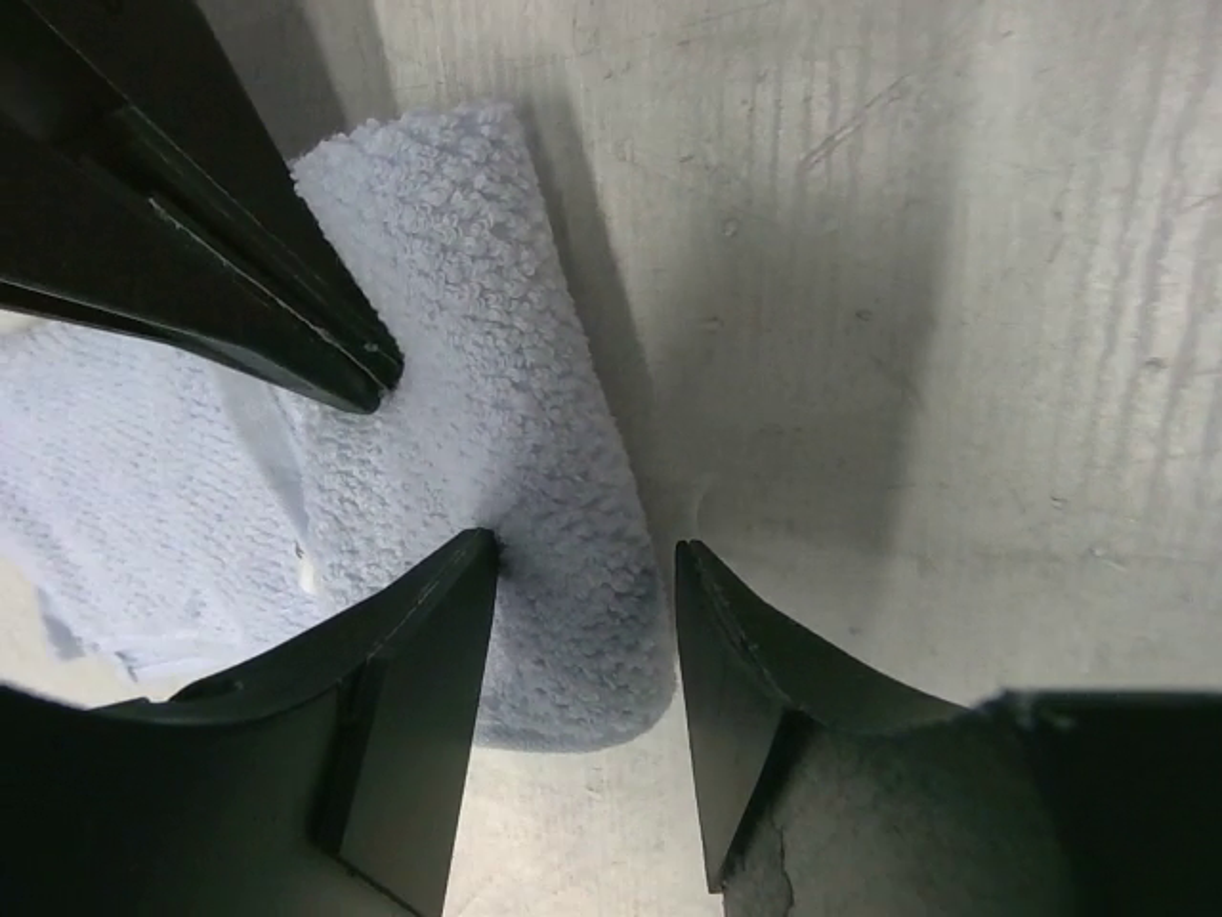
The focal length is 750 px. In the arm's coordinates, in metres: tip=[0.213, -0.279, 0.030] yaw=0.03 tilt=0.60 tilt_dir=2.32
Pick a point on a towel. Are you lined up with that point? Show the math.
Towel: at (493, 434)
Spot straight below the gripper: (581, 553)
Gap right in the image ≈ -0.016 m
Gap up in the image ≈ 0.023 m
Image right, in the arm's axes = (cos(yaw), sin(yaw)) = (cos(0.03), sin(0.03)) = (1.000, 0.030)
Image up, in the arm's axes = (-sin(yaw), cos(yaw)) = (-0.030, 1.000)
Move = gap right · image right + gap up · image up = -0.016 · (1.000, 0.030) + 0.023 · (-0.030, 1.000) = (-0.017, 0.023) m
New position = tip + move = (0.213, -0.279) + (-0.017, 0.023) = (0.196, -0.256) m
Length of the move = √((-0.017)² + 0.023²) = 0.029 m
Lined up (within 0.02 m)? 0.029 ≥ 0.02, so no
